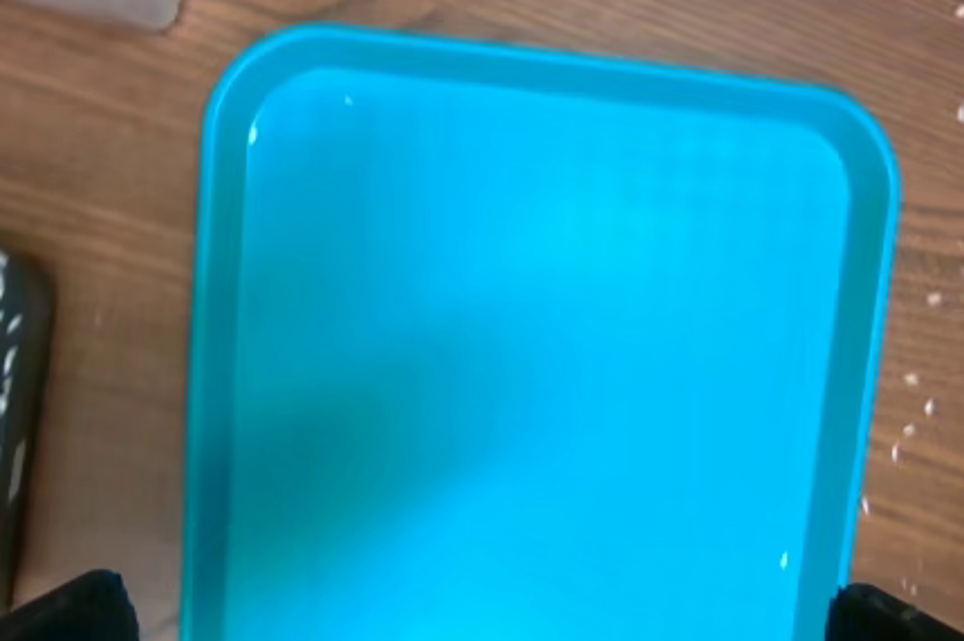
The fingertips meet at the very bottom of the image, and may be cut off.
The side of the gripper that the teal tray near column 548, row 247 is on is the right.
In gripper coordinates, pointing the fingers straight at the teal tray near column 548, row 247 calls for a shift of 29mm right and 28mm down.
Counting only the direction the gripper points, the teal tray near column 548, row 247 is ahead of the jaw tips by 241mm.
